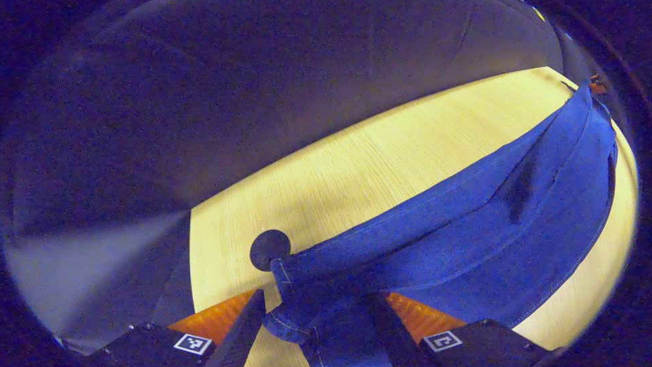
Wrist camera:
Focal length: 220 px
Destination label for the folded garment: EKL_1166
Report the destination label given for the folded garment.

EKL_1166

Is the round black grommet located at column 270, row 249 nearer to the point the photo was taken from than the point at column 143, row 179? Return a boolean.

false

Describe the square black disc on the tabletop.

The black disc is round, not square.

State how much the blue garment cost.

Can't tell from the photo.

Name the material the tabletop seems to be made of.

Light wood or wood laminate.

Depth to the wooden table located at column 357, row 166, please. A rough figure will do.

about 27 centimetres

